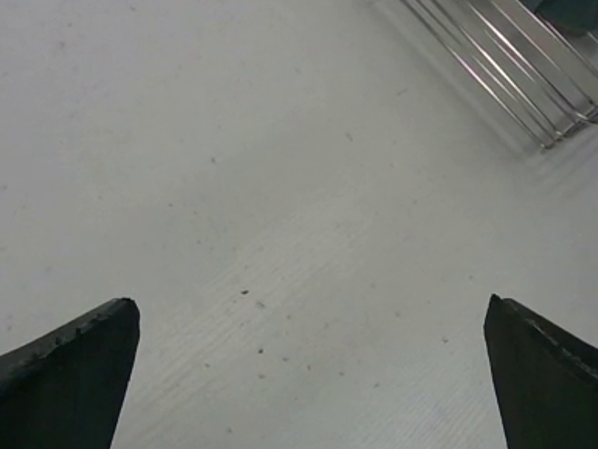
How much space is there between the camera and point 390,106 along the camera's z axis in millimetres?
464

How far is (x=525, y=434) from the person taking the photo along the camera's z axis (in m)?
0.114

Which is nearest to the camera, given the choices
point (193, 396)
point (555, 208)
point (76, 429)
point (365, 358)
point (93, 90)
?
point (76, 429)

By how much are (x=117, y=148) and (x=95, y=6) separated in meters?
0.118

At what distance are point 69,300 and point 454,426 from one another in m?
0.250

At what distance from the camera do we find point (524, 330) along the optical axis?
115 millimetres

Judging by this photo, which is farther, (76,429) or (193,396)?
(193,396)

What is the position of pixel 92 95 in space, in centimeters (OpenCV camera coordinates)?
(-14.0, -8.8, 42.4)

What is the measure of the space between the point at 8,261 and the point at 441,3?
0.391 meters

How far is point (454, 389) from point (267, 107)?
0.235 meters

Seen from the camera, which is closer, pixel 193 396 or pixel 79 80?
pixel 193 396

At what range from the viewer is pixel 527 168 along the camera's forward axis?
1.527ft

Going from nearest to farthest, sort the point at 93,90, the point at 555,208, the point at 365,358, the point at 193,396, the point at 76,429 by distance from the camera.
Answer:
the point at 76,429
the point at 193,396
the point at 365,358
the point at 93,90
the point at 555,208

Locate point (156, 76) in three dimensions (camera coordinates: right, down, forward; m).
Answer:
(-0.101, -0.104, 0.438)

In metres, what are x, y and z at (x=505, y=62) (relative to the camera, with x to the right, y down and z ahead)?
(0.174, -0.136, 0.502)

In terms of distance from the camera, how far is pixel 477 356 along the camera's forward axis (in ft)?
1.307

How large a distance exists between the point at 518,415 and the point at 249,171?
321 millimetres

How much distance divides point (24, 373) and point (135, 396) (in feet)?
0.885

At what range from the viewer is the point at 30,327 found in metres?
0.359

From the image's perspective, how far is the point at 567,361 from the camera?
96mm

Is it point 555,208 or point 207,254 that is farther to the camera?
point 555,208

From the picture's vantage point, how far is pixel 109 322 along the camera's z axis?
133mm

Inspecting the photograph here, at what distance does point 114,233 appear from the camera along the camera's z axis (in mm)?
388
